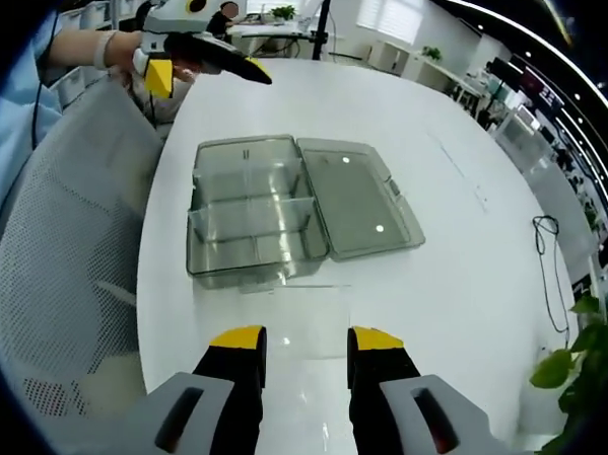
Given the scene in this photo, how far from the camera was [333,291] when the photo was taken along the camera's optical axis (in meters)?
0.200

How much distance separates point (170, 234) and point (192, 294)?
0.075 metres

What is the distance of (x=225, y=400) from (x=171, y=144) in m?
0.362

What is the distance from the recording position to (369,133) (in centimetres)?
36.8

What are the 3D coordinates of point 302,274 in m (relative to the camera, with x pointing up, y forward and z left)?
(-0.045, 0.203, 0.001)

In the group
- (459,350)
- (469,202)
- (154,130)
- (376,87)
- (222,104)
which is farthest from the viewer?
(376,87)

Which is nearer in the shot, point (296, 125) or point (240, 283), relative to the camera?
point (240, 283)

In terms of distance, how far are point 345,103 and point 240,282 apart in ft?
1.448

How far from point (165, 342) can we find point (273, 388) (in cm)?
10.6

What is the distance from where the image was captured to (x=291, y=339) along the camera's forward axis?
0.558 ft

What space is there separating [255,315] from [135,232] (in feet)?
0.673

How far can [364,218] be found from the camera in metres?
0.223

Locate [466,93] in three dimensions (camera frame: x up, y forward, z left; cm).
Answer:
(231.0, 231.3, -273.6)

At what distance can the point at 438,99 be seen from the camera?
0.699 metres

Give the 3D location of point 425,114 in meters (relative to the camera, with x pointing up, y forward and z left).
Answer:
(0.353, 0.517, -0.372)

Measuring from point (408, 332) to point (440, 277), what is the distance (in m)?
0.088

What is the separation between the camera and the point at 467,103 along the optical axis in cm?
241.9

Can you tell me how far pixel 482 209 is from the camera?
318mm

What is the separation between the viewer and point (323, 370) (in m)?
0.158

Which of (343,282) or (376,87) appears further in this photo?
(376,87)

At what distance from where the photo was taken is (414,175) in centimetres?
32.0

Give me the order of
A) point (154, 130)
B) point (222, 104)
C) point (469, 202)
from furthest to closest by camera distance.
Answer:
point (222, 104) → point (469, 202) → point (154, 130)

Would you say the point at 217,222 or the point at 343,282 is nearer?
the point at 217,222
